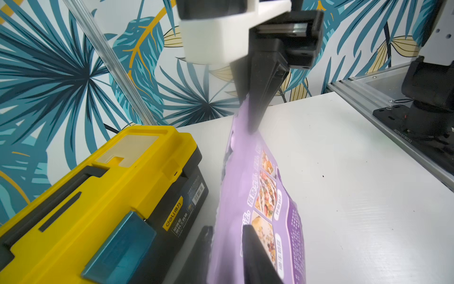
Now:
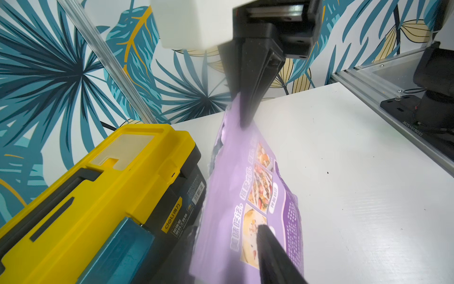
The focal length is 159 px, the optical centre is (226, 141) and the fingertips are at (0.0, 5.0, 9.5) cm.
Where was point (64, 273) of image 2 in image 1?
[73, 260]
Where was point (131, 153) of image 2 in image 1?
[136, 152]
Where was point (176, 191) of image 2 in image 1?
[178, 190]
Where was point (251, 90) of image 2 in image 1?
[259, 99]
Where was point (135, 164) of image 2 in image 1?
[141, 161]
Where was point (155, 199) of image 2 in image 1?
[158, 196]
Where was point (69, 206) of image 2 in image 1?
[76, 200]
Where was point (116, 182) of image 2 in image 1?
[122, 178]
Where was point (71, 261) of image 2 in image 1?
[80, 249]
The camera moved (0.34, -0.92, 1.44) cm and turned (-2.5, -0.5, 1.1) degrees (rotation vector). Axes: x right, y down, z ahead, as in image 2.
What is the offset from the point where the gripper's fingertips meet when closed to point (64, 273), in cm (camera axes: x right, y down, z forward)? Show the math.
Match in image 1: (73, 260)
Lens distortion: small
Corrected for the turn = (73, 260) rotated by (2.5, 0.5, -1.1) degrees = (82, 251)
Shift in y = 251 - 273 = -22 px
Pixels from centre = 251 - 141 = 110 px
Depth = (focal length * move down - pixels from centre * move ahead) / shift = (159 * (-0.92) - 110 * 1.44) / (-22) = (-146.28 - 158.4) / (-22) = -304.68 / (-22) = 13.8 cm
Right of the camera ≈ -14.1 cm
Down from the camera ≈ 10.8 cm
From the fingertips = (right, down, depth) - fingertips = (-14.1, 10.8, 13.8) - (0.0, 5.0, 9.5) = (-14.1, 5.8, 4.3) cm
Between the fingers? no
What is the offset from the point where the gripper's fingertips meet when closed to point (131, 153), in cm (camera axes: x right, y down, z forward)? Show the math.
Match in image 1: (136, 152)
Lens distortion: small
Corrected for the turn = (136, 152) rotated by (2.5, 0.5, -1.1) degrees = (138, 147)
Shift in x = 138 - 131 = 7 px, too small to triangulate
Estimated depth ≈ 24.4 cm
Right of the camera = (x - centre x) * depth / focal length = (131 - 226) * 24.4 / 159 = -14.6 cm
Down from the camera = (y - centre y) * depth / focal length = (153 - 141) * 24.4 / 159 = 1.8 cm
From the fingertips = (right, down, depth) - fingertips = (-14.6, 1.8, 24.4) - (0.0, 5.0, 9.5) = (-14.6, -3.2, 14.9) cm
Between the fingers? no
